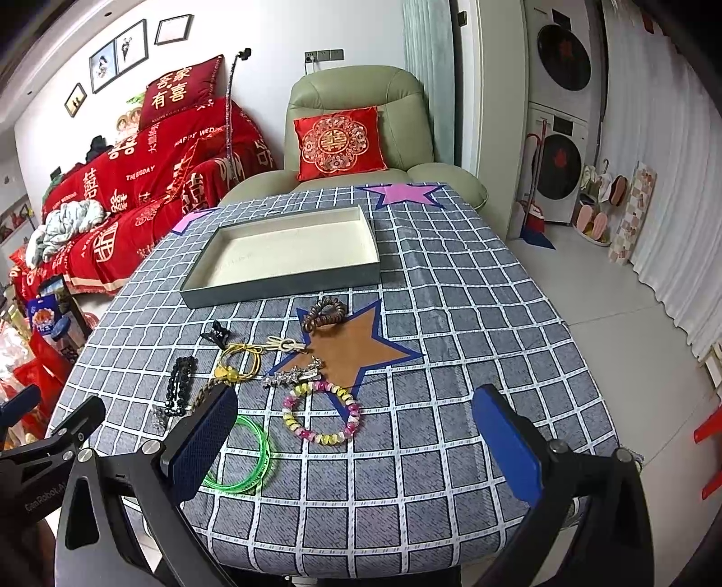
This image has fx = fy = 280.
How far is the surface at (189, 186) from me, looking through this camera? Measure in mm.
950 millimeters
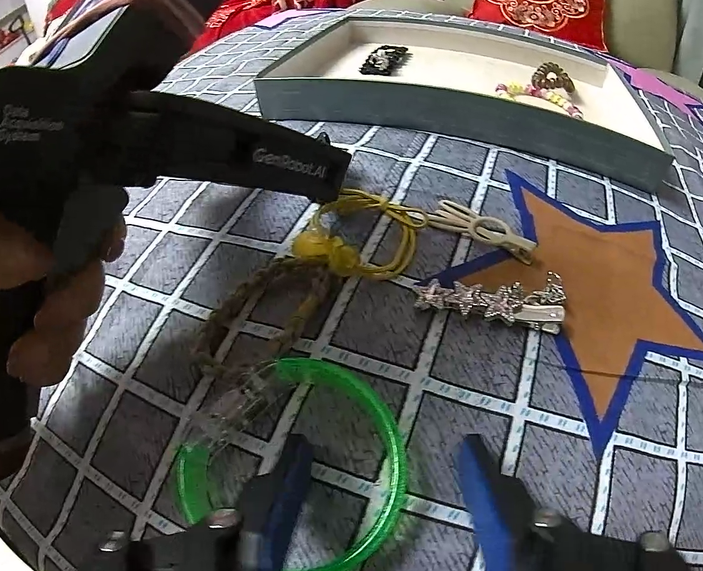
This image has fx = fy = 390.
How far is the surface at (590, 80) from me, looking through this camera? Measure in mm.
311 millimeters
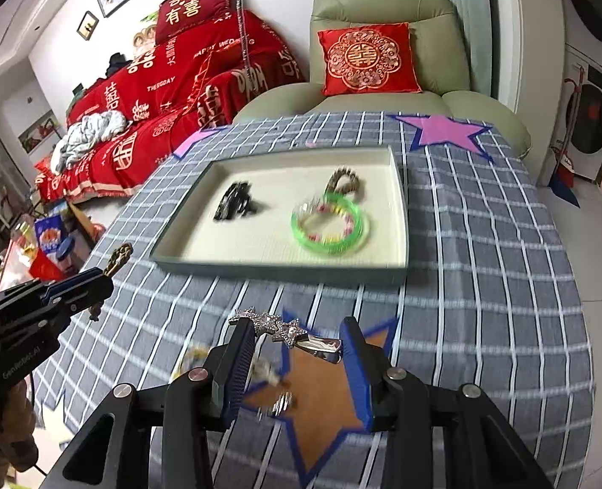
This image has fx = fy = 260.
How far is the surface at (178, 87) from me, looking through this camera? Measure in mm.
1388 millimeters
